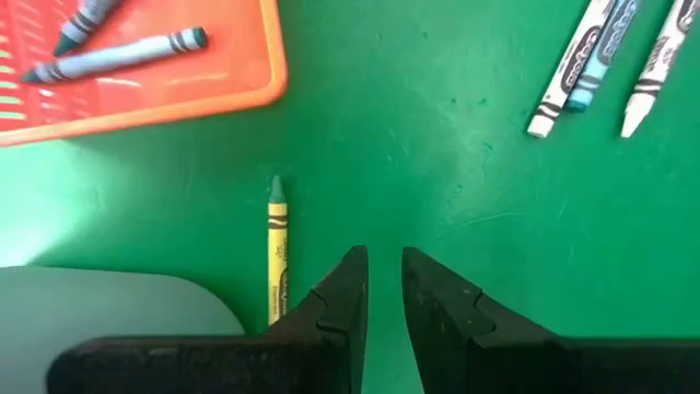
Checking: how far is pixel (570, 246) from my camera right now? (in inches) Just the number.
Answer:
6.3
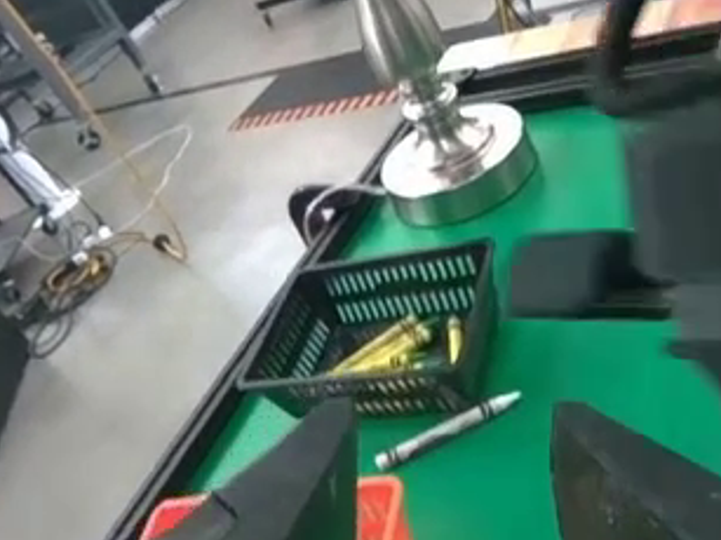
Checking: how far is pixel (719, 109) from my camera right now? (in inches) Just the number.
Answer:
5.8
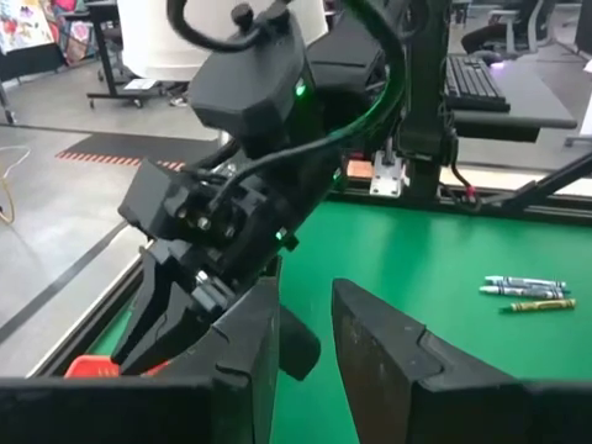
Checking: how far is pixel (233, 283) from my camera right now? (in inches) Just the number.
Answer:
10.0
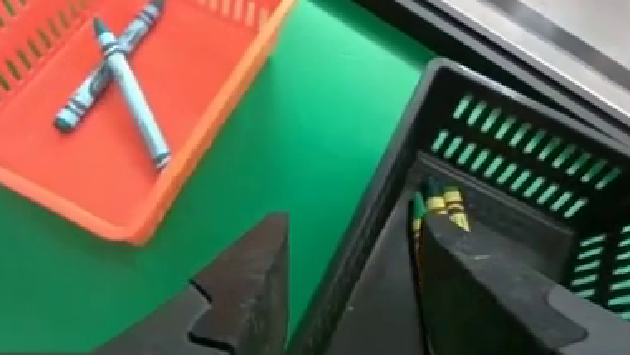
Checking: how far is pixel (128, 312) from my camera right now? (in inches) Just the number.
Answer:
8.5
